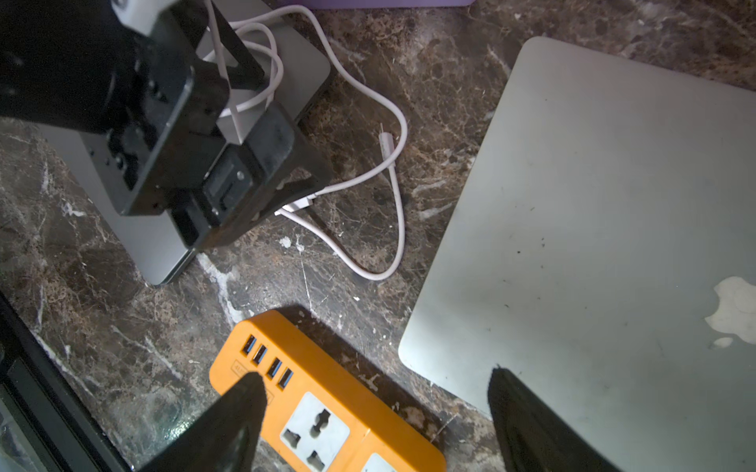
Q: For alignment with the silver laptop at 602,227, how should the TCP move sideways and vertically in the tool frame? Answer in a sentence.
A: Move 12.7 centimeters right and 2.4 centimeters up to align with the silver laptop at 602,227.
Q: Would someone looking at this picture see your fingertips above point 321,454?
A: Yes.
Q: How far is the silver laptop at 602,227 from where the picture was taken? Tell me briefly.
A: Approximately 15.0 centimeters.
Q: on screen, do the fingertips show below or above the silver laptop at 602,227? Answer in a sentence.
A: The fingertips appear below the silver laptop at 602,227 in the photo.
